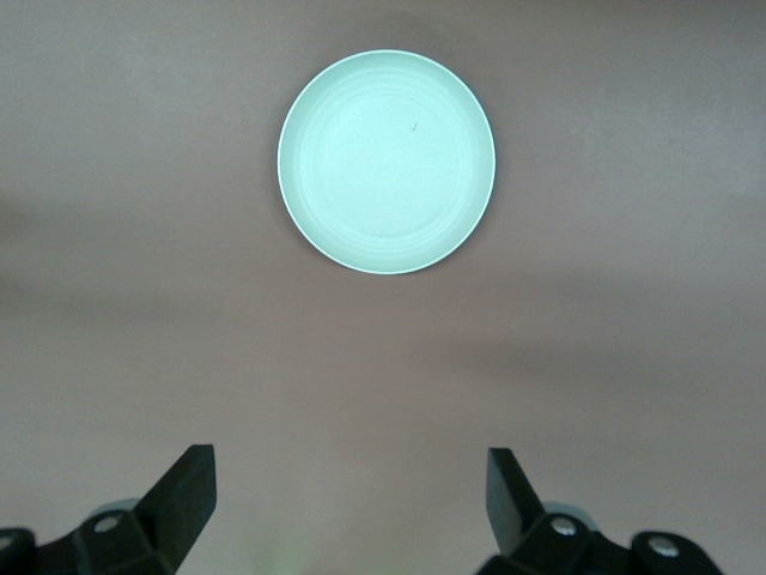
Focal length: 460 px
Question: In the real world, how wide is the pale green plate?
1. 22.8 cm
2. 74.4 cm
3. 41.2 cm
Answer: 1

